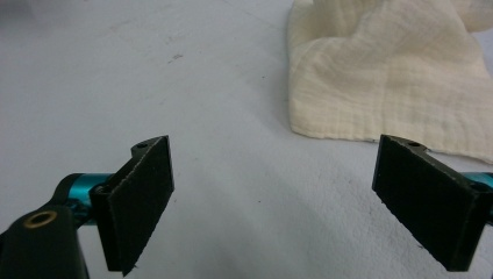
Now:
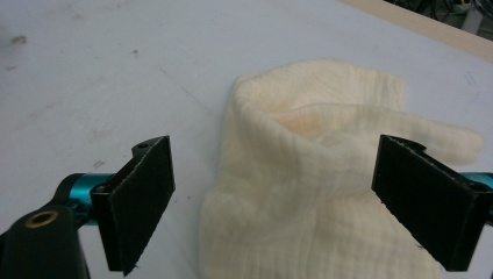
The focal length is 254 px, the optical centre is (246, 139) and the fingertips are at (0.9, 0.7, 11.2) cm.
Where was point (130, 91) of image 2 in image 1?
[197, 13]
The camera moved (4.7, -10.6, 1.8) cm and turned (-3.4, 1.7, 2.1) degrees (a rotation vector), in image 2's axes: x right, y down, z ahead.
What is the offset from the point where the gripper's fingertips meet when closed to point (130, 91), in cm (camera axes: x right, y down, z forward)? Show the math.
Same point in image 1: (197, 13)
Lens distortion: small
Without the rotation = (197, 13) rotated by (3.4, -1.7, -2.1) degrees = (182, -5)
Shift in y = -5 - 91 = -96 px
Pixels from centre = -5 - 139 = -144 px
Depth = (focal length × move down - pixels from centre × move ahead) / shift = (254 × (-10.6) - (-144) × 1.8) / (-96) = (-2692.4 - (-259.2)) / (-96) = -2433.2 / (-96) = 25.3 cm
Right of the camera = (x - centre x) × depth / focal length = (130 - 246) × 25.3 / 254 = -11.6 cm
Down from the camera = (y - centre y) × depth / focal length = (91 - 139) × 25.3 / 254 = -4.8 cm
Offset = (right, down, depth) - fingertips = (-11.6, -4.8, 25.3) - (0.9, 0.7, 11.2) = (-12.5, -5.5, 14.1) cm
Between the fingers? no
